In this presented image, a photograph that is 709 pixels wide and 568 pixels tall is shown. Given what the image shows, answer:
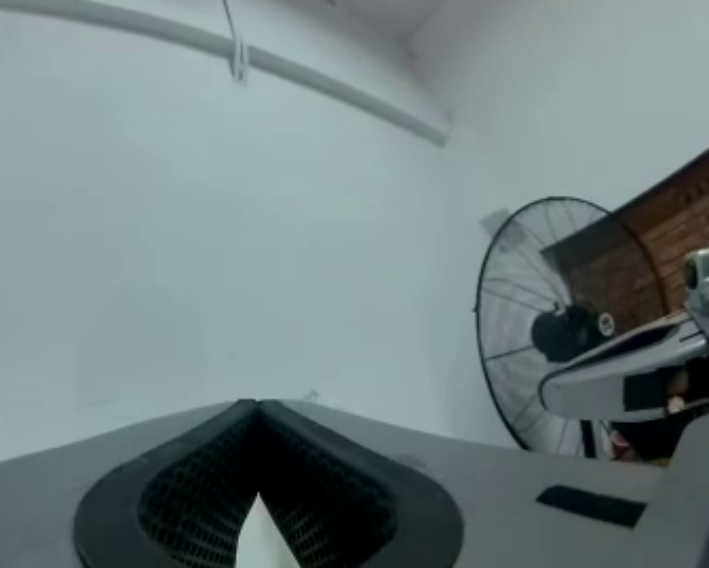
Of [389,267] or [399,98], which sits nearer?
[389,267]

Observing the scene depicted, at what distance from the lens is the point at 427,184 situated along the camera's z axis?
136.7 centimetres

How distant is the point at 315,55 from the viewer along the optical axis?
110.4 centimetres

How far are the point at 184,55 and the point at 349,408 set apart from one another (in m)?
1.065

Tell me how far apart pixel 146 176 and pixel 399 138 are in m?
1.167

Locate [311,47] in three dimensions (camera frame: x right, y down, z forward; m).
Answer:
(-0.121, -0.974, 1.118)

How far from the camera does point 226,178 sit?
0.663m

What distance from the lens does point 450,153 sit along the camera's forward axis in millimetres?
1743

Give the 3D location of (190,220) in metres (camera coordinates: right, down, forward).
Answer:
(-0.319, -0.124, 0.565)

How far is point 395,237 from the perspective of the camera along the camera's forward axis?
103.4 centimetres

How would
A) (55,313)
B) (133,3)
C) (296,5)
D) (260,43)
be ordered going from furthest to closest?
1. (296,5)
2. (260,43)
3. (133,3)
4. (55,313)

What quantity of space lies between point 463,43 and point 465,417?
199.3cm

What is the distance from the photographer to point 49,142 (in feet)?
1.273

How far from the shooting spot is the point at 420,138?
1.574 m

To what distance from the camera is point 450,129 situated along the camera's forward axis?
1.761 m

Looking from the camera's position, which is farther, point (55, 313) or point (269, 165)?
point (269, 165)

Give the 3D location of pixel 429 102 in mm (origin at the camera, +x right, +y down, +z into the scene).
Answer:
(486, -1029, 1749)

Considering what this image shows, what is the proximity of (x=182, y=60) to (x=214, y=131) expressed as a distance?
311 millimetres

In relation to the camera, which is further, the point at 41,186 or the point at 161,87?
the point at 161,87

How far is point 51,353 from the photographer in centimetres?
32.7

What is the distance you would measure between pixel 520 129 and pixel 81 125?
1856mm

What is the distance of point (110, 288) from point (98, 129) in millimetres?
367

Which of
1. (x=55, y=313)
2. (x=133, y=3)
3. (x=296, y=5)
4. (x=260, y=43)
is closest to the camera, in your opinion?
(x=55, y=313)
